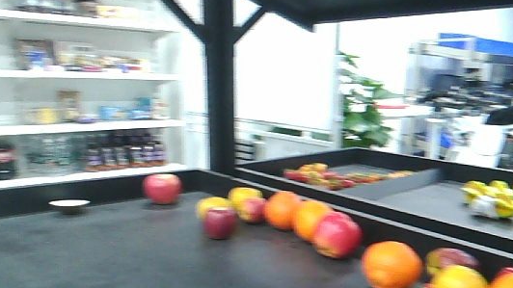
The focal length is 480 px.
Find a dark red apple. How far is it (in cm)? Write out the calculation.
Position in the image: (337, 238)
Endpoints: (319, 253), (352, 220)
Span in pixels = sqrt((352 - 319)^2 + (253 - 220)^2) = 47 px
Actual span ≈ 9.5 cm
Depth = focal length * actual span / span in pixels = 480 * 9.5 / 47 = 97.0 cm
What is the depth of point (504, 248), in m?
0.94
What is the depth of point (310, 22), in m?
1.64
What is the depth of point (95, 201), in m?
1.31
